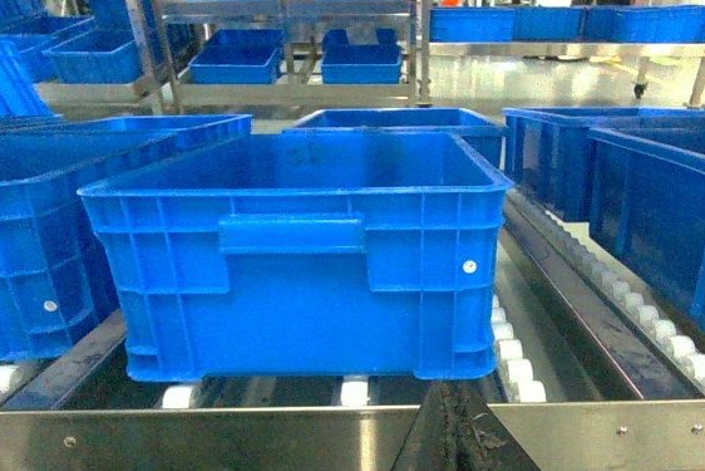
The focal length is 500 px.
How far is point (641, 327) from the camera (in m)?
0.551
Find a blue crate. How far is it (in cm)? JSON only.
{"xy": [291, 259], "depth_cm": 37.6}
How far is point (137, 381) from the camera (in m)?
0.455
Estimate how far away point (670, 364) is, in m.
0.487
